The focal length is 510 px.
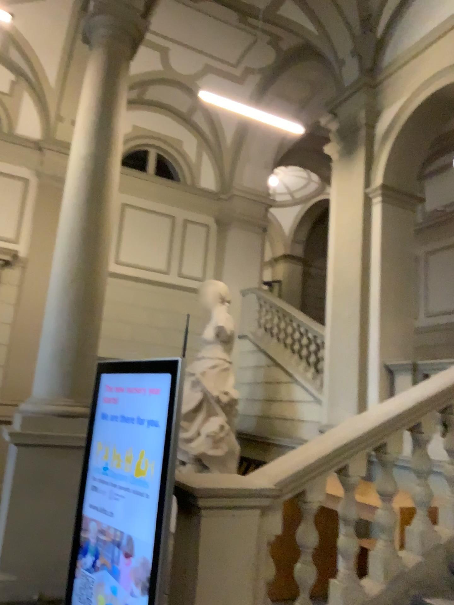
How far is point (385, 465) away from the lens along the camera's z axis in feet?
9.49

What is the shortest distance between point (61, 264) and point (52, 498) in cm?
204

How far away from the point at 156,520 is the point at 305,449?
89 centimetres

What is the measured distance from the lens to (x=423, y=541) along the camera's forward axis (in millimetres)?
3016

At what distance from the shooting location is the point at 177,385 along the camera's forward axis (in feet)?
7.09

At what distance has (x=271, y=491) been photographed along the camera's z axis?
2.44 metres

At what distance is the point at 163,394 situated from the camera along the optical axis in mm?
2195

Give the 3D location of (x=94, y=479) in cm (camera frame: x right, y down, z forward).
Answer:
(-66, 88, 251)

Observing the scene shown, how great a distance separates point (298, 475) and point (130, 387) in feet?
3.10

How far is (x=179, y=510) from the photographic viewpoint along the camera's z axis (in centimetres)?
229

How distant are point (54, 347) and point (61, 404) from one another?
51 cm

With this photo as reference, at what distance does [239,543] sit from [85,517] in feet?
2.54

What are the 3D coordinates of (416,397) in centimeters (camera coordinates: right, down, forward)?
(111, 57, 302)

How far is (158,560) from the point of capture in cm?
201

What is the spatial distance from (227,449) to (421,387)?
1279 millimetres

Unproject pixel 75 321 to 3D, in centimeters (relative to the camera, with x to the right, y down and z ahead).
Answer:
(-143, 19, 477)

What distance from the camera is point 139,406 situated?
2320 millimetres

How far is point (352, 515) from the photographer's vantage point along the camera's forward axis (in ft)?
9.03
